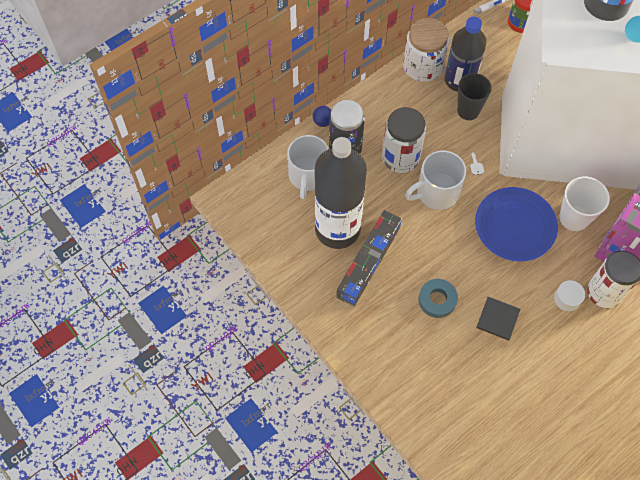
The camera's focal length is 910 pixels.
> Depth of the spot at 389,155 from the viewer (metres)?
Around 1.75m.
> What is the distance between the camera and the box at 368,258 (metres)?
Around 1.67m.
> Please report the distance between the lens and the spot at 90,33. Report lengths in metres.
Around 2.67m.
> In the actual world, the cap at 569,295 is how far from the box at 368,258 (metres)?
Around 0.37m.
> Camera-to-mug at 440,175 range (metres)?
Around 1.79m.
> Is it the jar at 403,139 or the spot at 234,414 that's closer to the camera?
The jar at 403,139.
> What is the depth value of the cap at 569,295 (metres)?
Around 1.65m.
